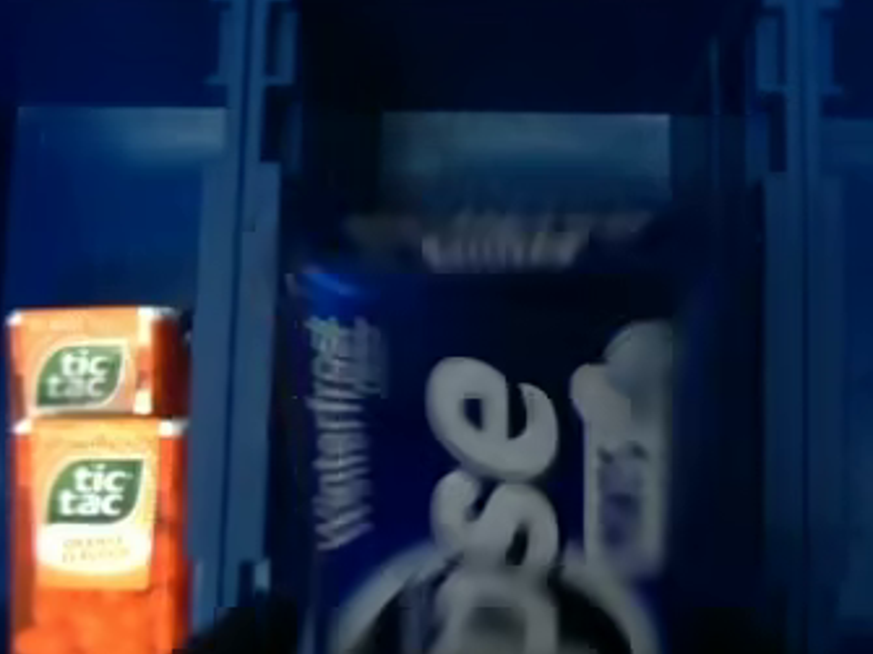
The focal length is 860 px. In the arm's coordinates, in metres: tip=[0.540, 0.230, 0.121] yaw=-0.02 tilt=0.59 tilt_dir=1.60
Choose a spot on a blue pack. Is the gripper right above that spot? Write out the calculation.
Blue pack: at (506, 538)
Where the gripper would land: (503, 595)
Gap right in the image ≈ 0.001 m
Gap up in the image ≈ 0.008 m
Image right, in the arm's axes = (cos(yaw), sin(yaw)) = (cos(-0.02), sin(-0.02)) = (1.000, -0.020)
Image up, in the arm's axes = (-sin(yaw), cos(yaw)) = (0.020, 1.000)
Move = gap right × image right + gap up × image up = 0.001 × (1.000, -0.020) + 0.008 × (0.020, 1.000) = (0.001, 0.008) m
Goal = tip + move = (0.540, 0.230) + (0.001, 0.008) = (0.541, 0.238) m
Distance to move = √(0.001² + 0.008²) = 0.008 m
Lined up (within 0.02 m)? 0.008 < 0.02, so yes
